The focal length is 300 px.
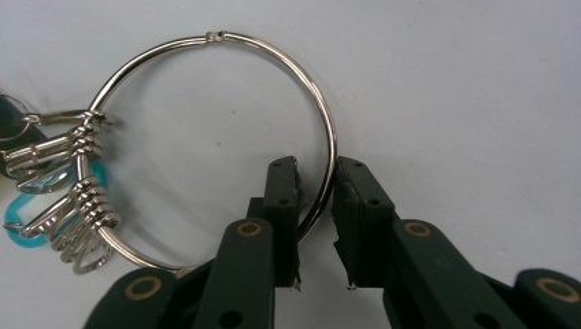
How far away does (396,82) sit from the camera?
0.343 ft

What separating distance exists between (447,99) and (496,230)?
2.00 inches

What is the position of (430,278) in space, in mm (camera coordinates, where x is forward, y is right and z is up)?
(53, 25, -20)

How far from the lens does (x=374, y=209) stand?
69mm

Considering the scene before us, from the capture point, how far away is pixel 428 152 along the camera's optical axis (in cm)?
10.6

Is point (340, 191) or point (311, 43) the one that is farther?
point (311, 43)

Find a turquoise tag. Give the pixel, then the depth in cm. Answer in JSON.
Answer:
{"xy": [34, 206], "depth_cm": 12.2}

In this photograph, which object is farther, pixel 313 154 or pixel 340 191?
pixel 313 154

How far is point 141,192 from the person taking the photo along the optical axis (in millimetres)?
119

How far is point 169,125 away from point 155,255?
0.054 metres

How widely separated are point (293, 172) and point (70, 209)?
89 millimetres

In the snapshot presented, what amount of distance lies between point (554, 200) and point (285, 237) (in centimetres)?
9.9

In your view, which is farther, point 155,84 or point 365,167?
point 155,84

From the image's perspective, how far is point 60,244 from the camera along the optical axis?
0.113 m

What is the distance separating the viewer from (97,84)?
11.6cm

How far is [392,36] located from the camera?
0.338ft

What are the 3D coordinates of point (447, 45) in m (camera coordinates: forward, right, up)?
(0.102, 0.054, 0.041)

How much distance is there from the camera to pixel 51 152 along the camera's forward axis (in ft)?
0.355
